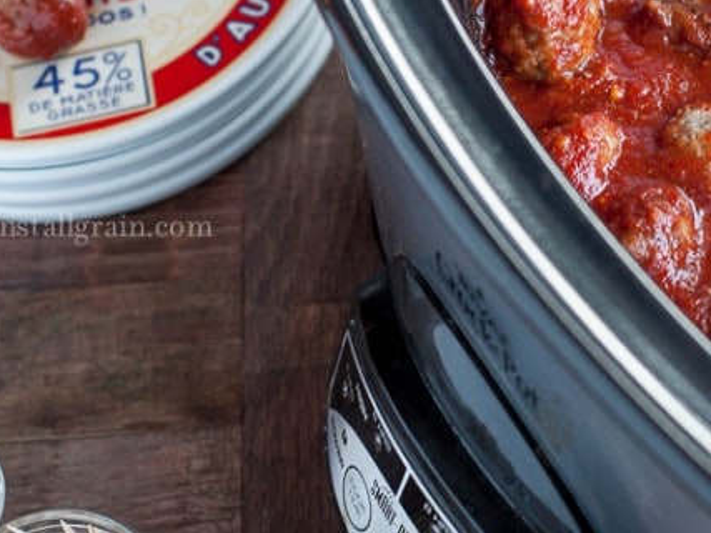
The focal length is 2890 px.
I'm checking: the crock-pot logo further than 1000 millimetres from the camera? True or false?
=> False.
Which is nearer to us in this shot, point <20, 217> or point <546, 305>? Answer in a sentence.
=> That's point <546, 305>.
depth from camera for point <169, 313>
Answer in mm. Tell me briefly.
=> Somewhere near 761 millimetres.
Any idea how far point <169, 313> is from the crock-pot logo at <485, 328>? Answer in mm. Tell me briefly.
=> Looks like 179 millimetres.
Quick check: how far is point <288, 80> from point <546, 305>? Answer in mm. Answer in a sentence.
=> It comes to 243 millimetres.
